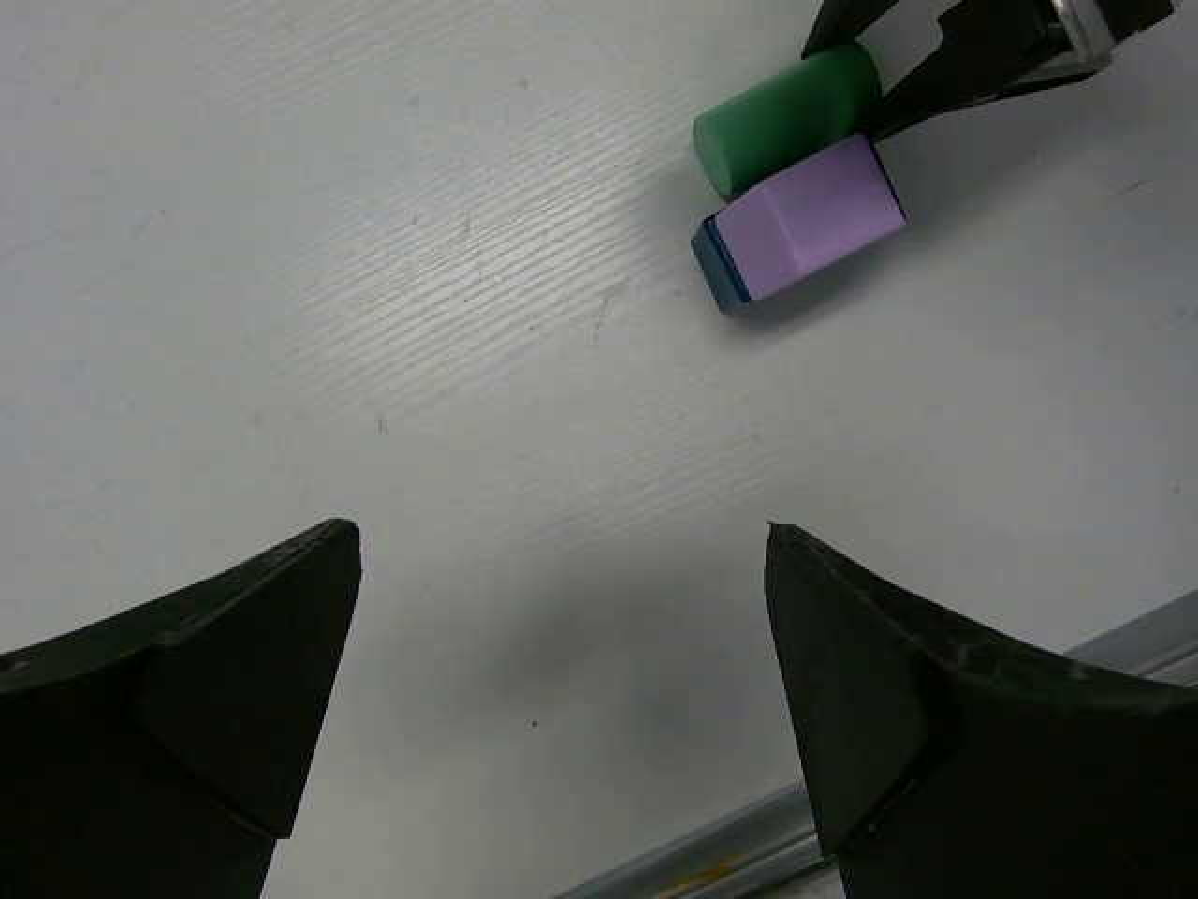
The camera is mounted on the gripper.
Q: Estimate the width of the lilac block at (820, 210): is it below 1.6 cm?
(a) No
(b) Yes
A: a
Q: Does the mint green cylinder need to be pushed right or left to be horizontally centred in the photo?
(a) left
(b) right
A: a
